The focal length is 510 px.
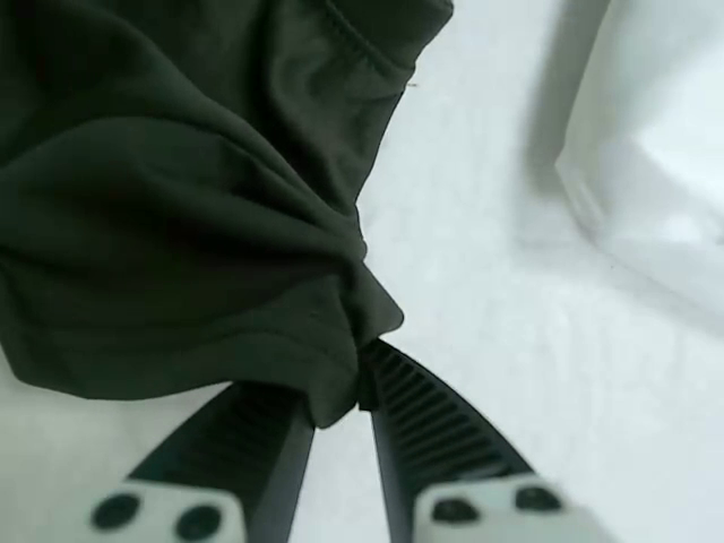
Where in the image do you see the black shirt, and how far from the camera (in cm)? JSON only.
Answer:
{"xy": [171, 226], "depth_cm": 12.7}

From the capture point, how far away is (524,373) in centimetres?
15.3

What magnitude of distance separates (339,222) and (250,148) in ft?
0.096

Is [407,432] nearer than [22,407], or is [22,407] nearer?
[407,432]

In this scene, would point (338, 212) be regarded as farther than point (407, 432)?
Yes

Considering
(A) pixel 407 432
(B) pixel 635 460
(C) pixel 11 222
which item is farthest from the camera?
(B) pixel 635 460

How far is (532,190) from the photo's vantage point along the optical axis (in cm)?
15.2

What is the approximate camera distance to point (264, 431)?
95 millimetres

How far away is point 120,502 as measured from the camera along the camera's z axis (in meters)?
0.072

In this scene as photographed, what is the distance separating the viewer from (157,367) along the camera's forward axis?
0.130m

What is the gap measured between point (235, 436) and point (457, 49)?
4.74 inches

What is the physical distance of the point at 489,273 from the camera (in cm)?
15.1

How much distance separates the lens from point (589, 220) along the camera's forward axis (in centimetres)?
13.6

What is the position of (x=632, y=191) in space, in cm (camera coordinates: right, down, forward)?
(6.4, -2.0, 12.6)

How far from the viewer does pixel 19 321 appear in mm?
130

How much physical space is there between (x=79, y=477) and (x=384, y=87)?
137mm

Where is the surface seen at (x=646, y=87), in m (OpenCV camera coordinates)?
(0.067, -0.045, 0.126)

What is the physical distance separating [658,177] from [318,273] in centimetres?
8.6
